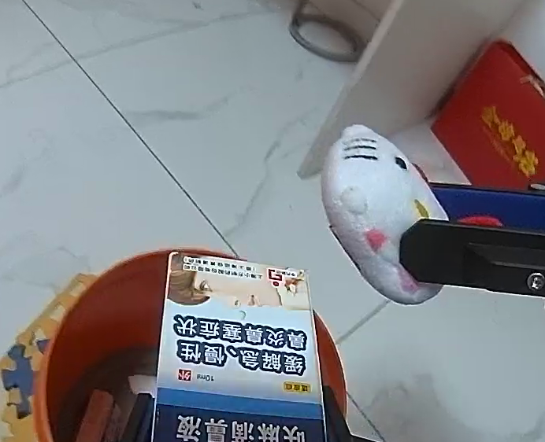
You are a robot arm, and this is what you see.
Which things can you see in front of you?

I can see a medicine box, an orange bin, a white plush toy held by another gripper, a red item with gold characters, part of a yellow and blue puzzle mat and a marble-look floor.

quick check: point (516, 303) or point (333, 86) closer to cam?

Point (516, 303), I think.

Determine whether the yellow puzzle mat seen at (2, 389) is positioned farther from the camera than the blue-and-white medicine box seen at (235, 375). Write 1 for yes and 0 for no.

1

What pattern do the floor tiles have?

Grey marble veining

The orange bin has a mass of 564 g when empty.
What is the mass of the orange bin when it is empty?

The orange bin has a mass of 564 g when empty.

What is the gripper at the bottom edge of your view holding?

A blue-and-white medicine box

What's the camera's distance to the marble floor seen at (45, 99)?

Maybe 89.0 cm.

